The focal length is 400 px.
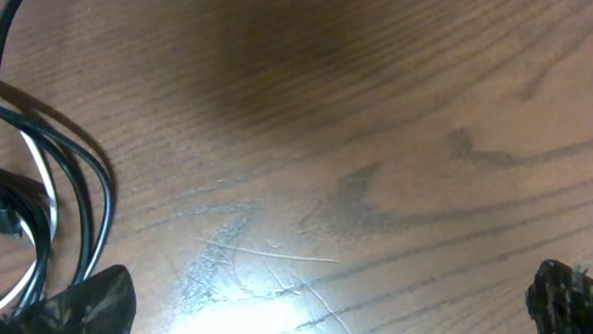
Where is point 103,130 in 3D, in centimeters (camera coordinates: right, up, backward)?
(-10.3, 2.0, -22.0)

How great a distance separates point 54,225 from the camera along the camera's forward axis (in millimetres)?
217

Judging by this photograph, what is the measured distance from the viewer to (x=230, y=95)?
222mm

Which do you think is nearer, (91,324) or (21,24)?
(91,324)

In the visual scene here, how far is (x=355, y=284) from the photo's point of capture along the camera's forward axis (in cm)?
22.4

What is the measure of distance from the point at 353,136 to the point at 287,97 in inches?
1.70

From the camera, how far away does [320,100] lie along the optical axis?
0.732 ft

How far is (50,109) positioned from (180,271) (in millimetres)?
111

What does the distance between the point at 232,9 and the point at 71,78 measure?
0.094 metres

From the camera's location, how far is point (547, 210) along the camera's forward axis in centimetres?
22.7

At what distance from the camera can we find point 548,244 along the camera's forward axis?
8.92 inches

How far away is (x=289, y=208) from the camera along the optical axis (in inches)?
8.78

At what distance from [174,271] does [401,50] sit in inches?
7.03

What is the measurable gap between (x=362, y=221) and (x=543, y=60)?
147 millimetres

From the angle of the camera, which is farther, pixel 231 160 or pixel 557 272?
pixel 231 160

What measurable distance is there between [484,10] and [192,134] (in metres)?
0.184

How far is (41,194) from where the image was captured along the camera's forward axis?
8.64 inches

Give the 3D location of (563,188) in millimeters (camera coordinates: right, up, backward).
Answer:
(162, -13, -227)

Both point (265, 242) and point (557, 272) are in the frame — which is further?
point (265, 242)

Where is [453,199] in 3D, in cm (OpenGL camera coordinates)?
(9.3, -1.9, -22.5)

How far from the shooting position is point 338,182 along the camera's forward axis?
22.4cm
